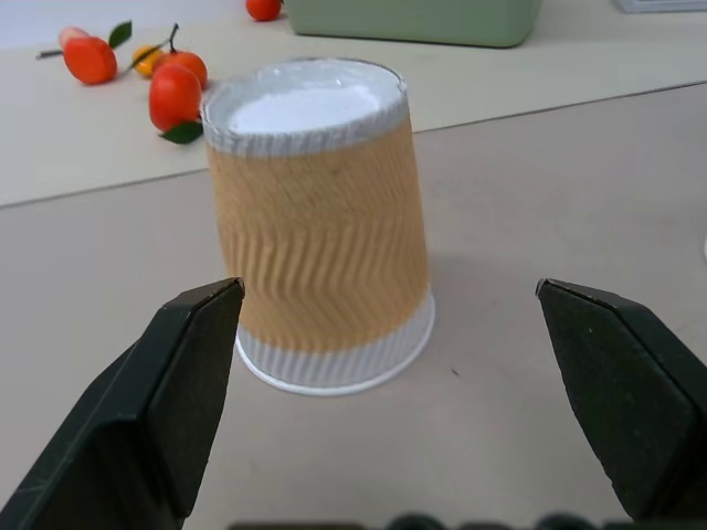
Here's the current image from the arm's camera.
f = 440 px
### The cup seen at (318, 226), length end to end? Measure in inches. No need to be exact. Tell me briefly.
The longest side of the cup seen at (318, 226) is approximately 4 inches.

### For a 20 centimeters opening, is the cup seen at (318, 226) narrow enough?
Yes.

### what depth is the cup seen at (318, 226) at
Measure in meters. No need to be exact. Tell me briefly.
Along the camera's viewing axis, the cup seen at (318, 226) is 0.13 meters out.

